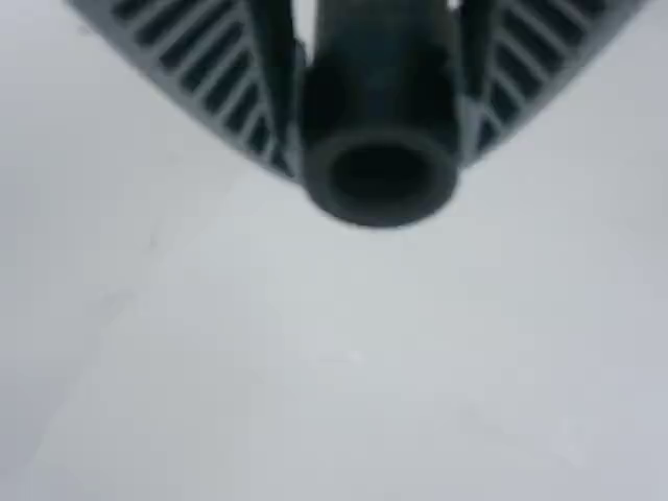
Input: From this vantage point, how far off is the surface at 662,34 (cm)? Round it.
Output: 13 cm.
